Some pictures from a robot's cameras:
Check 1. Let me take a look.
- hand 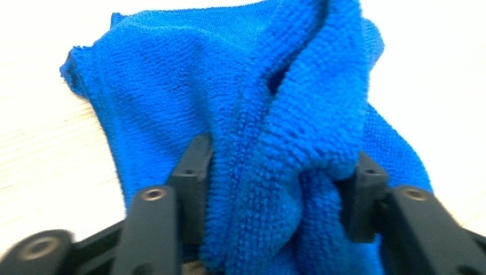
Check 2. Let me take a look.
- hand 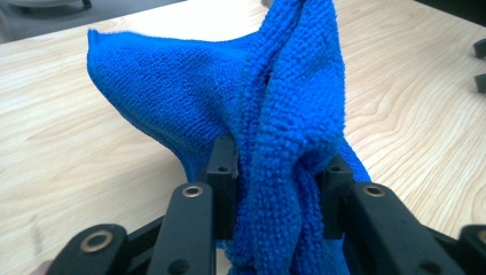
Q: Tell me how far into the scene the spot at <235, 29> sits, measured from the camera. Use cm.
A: Approximately 36.3 cm.
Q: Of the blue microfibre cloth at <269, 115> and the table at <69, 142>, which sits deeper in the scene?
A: The table.
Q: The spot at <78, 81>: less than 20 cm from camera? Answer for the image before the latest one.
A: Yes.
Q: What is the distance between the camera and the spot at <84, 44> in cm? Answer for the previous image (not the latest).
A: Approximately 14.2 cm.
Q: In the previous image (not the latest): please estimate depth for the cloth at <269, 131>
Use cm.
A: Approximately 7.0 cm.
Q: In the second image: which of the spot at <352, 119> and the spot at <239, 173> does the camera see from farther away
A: The spot at <352, 119>.
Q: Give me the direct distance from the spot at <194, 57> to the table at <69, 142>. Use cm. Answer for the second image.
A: Approximately 17.1 cm.
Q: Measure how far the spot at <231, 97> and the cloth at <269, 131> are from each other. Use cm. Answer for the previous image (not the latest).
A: Approximately 2.8 cm.
